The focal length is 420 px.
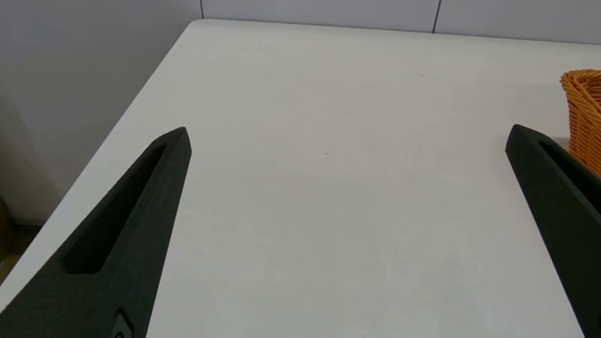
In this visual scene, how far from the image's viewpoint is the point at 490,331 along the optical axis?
0.31 m

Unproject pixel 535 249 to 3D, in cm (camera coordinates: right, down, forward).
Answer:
(21.2, 7.2, 36.8)

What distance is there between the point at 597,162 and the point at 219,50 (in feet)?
1.60

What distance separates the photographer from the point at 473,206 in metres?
0.40

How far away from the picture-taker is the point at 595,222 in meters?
0.08

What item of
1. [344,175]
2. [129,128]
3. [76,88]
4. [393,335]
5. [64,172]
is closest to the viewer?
[393,335]

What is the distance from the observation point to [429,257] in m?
0.35

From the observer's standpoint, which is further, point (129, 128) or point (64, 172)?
point (64, 172)

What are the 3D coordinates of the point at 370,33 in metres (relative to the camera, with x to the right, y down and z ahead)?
(0.116, -0.224, 0.682)

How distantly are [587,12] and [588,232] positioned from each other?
2.473ft

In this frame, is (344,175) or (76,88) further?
(76,88)

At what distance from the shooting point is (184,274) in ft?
1.09

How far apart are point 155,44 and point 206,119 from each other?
33.1 centimetres

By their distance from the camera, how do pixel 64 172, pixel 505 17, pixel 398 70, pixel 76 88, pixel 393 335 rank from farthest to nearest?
pixel 64 172 → pixel 76 88 → pixel 505 17 → pixel 398 70 → pixel 393 335

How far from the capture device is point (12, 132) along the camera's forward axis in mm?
900

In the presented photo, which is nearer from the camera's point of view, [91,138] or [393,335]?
[393,335]

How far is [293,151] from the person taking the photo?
44.8cm

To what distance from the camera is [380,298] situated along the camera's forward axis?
0.32 m

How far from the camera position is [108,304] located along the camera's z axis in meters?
0.07

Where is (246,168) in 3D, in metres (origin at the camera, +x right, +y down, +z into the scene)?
(-0.053, -0.001, 0.425)

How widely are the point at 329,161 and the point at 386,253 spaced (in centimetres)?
12.3

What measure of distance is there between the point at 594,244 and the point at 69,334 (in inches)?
3.77

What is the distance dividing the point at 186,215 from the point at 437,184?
24.5cm
